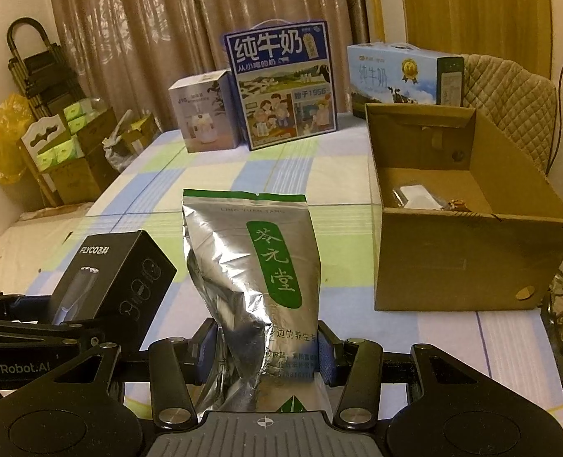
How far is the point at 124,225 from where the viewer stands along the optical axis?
1.764ft

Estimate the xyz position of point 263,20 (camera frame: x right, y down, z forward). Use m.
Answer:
(-0.076, -1.095, 1.350)

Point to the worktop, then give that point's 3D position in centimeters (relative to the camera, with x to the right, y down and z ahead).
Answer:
[199, 174], at (-17.6, -11.9, 64.5)

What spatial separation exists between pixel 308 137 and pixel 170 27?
1.328 meters

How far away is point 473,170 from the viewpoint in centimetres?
49.2

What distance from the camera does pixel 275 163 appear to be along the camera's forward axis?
24.71 inches

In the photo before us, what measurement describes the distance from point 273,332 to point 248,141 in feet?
2.020

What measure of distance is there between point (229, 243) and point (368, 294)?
9.52 inches

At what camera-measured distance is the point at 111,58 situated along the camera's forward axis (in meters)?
1.505

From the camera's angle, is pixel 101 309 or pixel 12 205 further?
pixel 12 205

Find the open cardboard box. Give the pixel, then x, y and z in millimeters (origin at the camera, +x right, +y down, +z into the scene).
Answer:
[468,263], at (175, 29, 250)

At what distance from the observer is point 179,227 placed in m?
0.500

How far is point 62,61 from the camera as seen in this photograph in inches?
58.45

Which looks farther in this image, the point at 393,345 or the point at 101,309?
the point at 393,345

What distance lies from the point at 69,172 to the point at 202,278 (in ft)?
4.616

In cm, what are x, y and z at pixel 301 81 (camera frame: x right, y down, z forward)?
(4.7, -32.3, 62.7)

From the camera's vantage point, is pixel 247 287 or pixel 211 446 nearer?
pixel 211 446

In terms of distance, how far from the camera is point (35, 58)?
49.81 inches

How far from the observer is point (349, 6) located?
1.210 m

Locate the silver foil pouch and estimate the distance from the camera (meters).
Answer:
[253, 281], 0.126 meters
